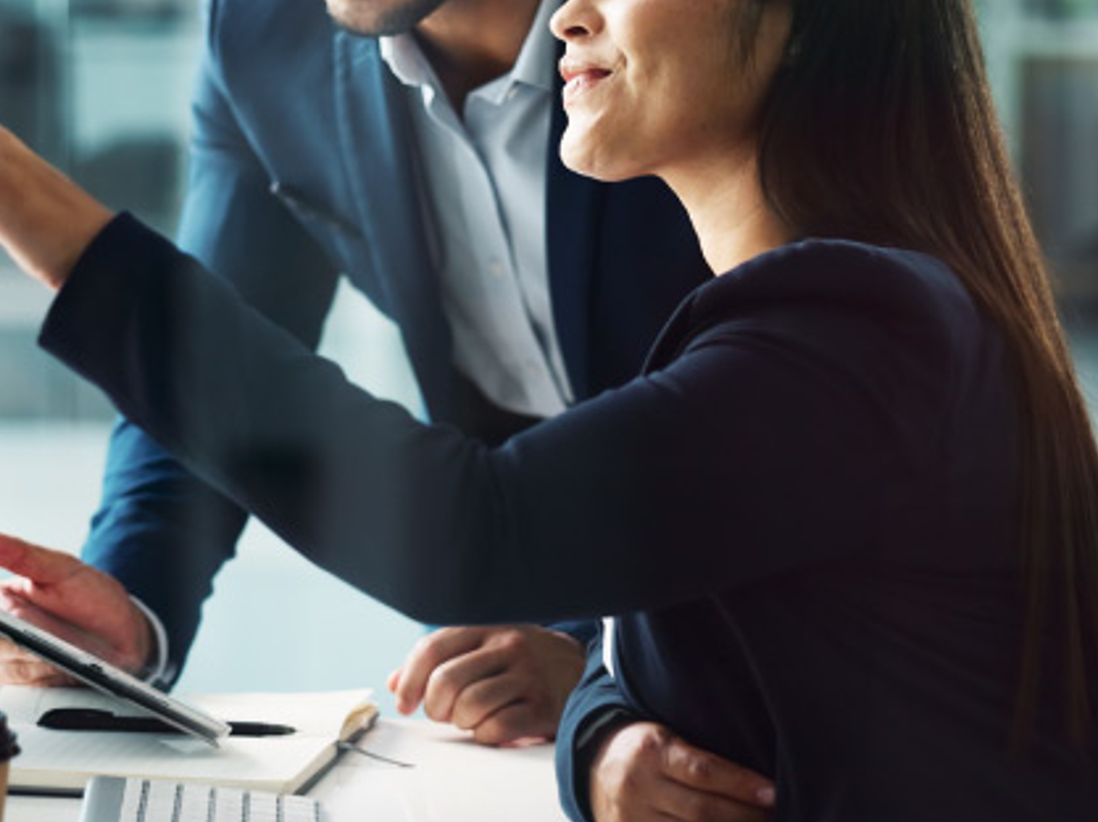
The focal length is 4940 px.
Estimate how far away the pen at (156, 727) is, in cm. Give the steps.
Edge pixels: (38, 718), (290, 725)
True size parallel to the image plane ≈ 15.5 cm
Apparent size = √((290 − 38)² + (725 − 718)²) = 252 px
Distance = focal length × true size ÷ apparent size = 4940 × 15.5 ÷ 252 = 303.8 cm
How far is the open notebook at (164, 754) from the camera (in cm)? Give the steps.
Edge pixels: (0, 704), (378, 707)
True size parallel to the image plane ≈ 23.0 cm
Apparent size = √((378 − 0)² + (707 − 704)²) = 378 px
Distance = focal length × true size ÷ apparent size = 4940 × 23.0 ÷ 378 = 300.6 cm
